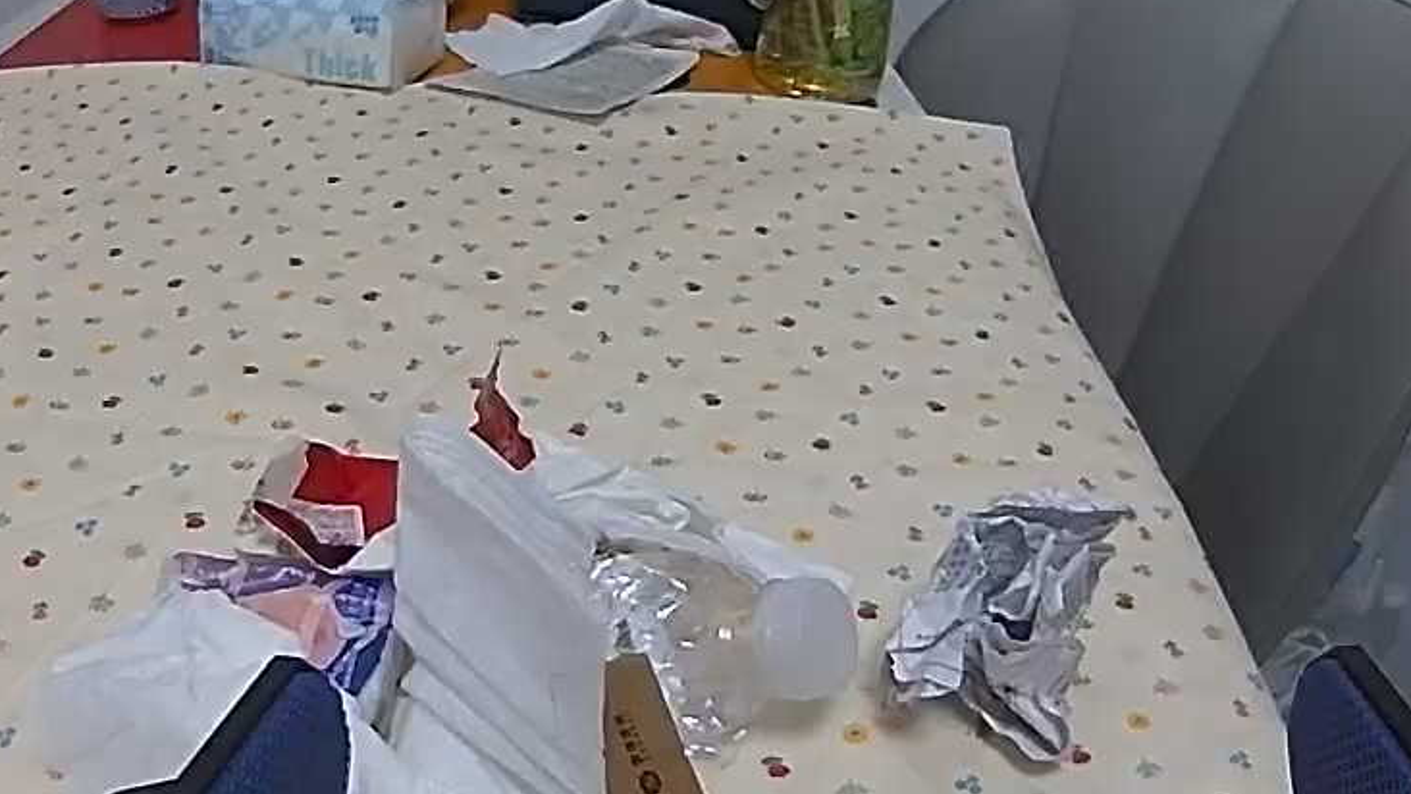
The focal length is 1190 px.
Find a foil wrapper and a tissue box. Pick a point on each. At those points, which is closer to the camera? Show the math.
Foil wrapper: pixel (989, 633), depth ≈ 30.5 cm
Tissue box: pixel (326, 24), depth ≈ 64.0 cm
Compare the depths: 30.5 < 64.0
Answer: foil wrapper
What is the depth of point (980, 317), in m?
0.550
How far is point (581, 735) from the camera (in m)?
0.235
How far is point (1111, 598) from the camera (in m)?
0.390
